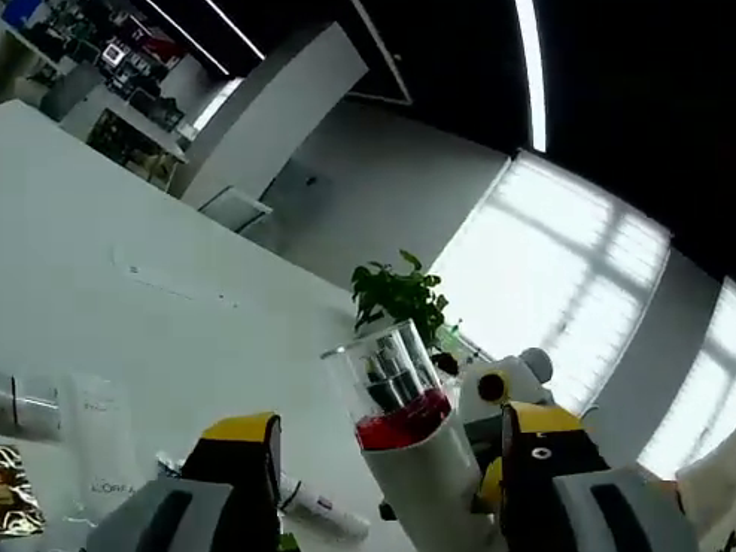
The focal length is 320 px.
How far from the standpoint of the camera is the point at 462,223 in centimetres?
262.3

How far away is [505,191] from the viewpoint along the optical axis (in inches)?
101.02

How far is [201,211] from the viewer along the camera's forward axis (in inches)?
42.06

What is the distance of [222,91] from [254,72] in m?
2.76

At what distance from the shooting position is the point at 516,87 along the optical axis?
2.12 metres

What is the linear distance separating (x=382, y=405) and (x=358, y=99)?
166.95 inches

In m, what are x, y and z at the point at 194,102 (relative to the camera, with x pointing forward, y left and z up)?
(4.267, 3.098, 2.955)

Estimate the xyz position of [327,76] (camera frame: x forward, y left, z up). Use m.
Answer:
(2.578, 0.428, 1.899)

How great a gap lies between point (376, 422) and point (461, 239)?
8.735 feet

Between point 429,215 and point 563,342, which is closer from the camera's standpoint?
point 563,342

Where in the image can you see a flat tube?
[102, 433]

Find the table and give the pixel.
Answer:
[102, 221]

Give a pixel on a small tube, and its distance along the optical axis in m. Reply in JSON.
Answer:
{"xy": [325, 512], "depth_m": 0.236}

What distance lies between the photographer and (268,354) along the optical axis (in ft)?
1.67

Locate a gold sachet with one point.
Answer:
(0, 487)

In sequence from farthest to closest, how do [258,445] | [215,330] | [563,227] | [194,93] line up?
[194,93] > [563,227] > [215,330] > [258,445]

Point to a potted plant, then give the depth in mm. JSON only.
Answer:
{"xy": [400, 293], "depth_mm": 1016}

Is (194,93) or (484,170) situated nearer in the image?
(484,170)

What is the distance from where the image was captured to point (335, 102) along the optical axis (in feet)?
9.32

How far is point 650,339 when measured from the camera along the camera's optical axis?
5.423 feet

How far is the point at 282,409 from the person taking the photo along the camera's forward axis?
392 mm

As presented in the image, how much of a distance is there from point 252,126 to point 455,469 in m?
2.89
